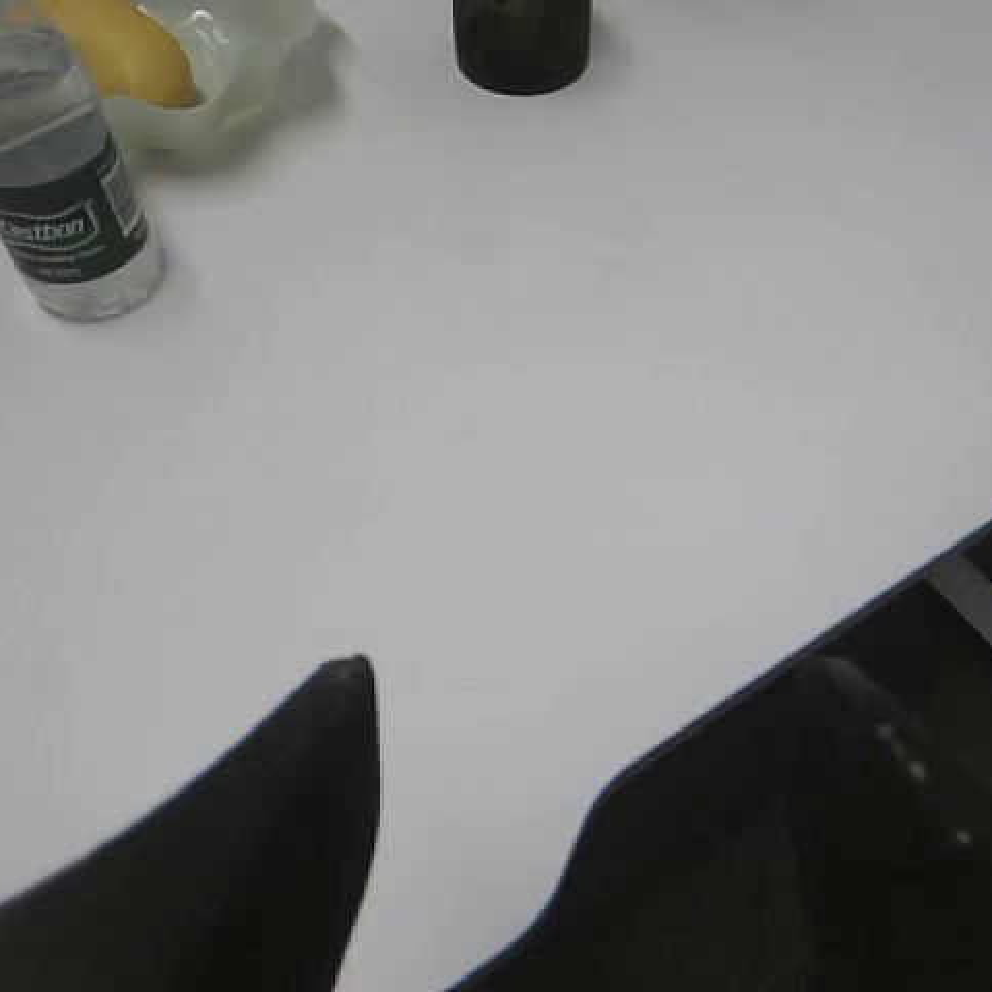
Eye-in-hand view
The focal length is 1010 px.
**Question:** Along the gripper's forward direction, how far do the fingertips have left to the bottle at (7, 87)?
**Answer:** 30.2 cm

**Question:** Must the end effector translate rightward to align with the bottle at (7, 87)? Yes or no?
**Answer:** no

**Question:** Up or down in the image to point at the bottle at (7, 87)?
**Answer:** up

